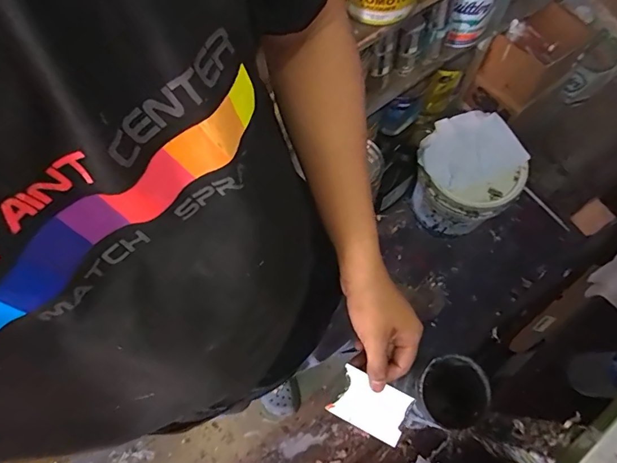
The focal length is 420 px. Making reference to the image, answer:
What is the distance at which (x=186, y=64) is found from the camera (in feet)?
0.612

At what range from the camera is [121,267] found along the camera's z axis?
0.239 metres

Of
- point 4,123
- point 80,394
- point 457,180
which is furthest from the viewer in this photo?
point 457,180

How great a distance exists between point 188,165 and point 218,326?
12.6 cm

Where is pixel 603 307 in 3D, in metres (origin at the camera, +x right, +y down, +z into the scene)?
(0.467, 0.120, 0.627)

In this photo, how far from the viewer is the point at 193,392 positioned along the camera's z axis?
32.6 centimetres

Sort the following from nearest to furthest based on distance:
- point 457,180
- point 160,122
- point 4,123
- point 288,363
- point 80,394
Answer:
point 4,123 → point 160,122 → point 80,394 → point 288,363 → point 457,180

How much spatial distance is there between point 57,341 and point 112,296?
0.110 ft

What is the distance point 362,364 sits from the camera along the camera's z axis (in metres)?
0.435

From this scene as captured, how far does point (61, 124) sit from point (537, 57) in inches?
52.08

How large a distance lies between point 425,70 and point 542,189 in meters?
0.723

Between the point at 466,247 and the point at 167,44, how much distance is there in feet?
4.415

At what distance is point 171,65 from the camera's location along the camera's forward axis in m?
0.183

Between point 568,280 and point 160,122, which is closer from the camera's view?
point 160,122

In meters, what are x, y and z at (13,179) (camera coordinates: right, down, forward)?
(-0.117, -0.021, 0.178)

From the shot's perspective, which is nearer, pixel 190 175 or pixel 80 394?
pixel 190 175

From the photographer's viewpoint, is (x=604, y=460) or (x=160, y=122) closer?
(x=160, y=122)

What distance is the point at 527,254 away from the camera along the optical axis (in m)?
1.337

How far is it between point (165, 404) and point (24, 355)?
0.385ft

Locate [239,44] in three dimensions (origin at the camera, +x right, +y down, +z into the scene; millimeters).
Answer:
(-33, -91, 208)

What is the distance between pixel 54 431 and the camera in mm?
260

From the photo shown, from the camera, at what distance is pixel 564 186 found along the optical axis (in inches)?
55.62

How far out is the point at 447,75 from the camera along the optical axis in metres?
1.178
